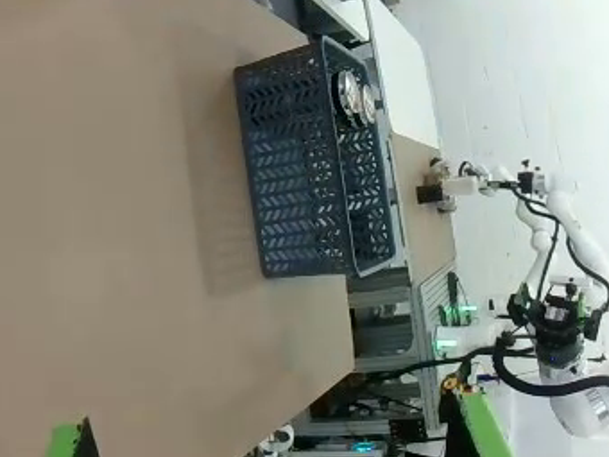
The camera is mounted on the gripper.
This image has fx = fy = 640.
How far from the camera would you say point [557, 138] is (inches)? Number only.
171.8
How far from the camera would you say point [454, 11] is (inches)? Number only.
184.3
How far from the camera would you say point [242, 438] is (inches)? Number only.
28.2
